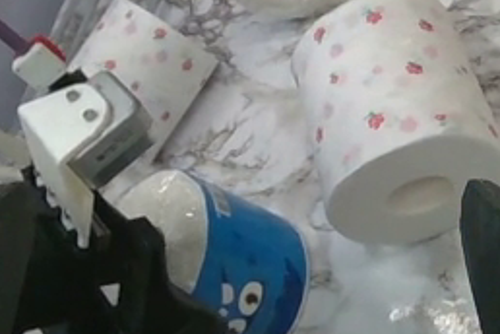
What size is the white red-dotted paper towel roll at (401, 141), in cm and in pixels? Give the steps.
True size: about 15.0 cm
Opposite edges: (355, 1), (433, 235)
Size in the image = sqrt((433 - 355)^2 + (235 - 1)^2) = 247 px
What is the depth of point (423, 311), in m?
0.459
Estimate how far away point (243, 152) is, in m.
0.627
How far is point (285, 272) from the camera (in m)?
0.502
